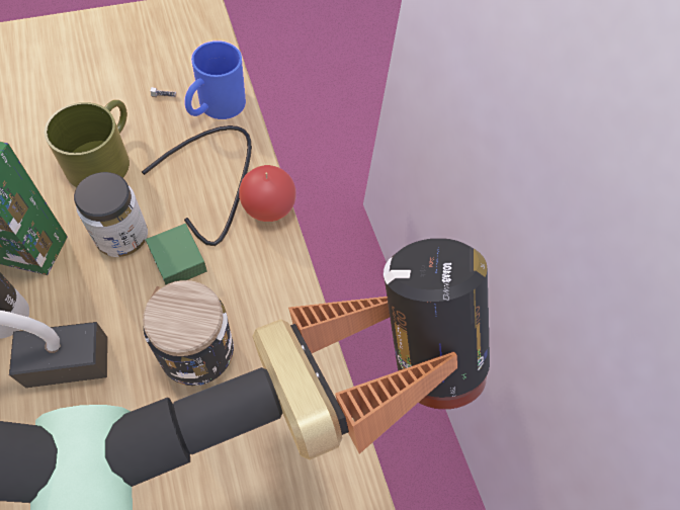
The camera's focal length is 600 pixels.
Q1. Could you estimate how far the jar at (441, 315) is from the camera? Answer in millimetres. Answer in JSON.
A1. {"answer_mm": 436}

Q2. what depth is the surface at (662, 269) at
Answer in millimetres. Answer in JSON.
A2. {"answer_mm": 688}

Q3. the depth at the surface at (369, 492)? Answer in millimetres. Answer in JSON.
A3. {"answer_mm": 658}

